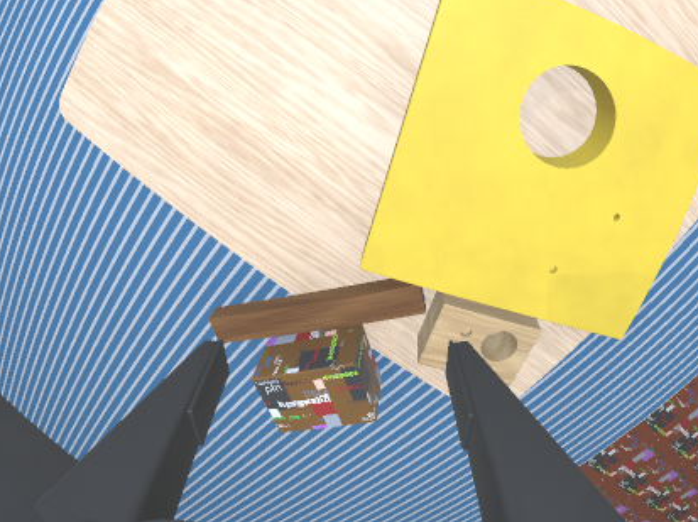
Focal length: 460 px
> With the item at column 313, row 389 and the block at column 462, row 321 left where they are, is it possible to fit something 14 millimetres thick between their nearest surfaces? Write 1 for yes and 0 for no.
1
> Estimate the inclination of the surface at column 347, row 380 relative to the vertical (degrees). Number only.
89
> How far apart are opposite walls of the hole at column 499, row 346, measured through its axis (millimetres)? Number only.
22
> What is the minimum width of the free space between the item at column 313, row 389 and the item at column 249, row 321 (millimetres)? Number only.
6
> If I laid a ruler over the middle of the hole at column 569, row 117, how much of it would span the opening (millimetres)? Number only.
52
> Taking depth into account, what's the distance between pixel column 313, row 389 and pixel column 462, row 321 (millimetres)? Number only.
95
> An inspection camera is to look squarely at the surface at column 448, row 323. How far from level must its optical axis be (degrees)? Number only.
89
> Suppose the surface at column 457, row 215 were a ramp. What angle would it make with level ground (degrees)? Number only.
0
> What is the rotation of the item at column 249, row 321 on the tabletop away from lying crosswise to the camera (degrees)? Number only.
15
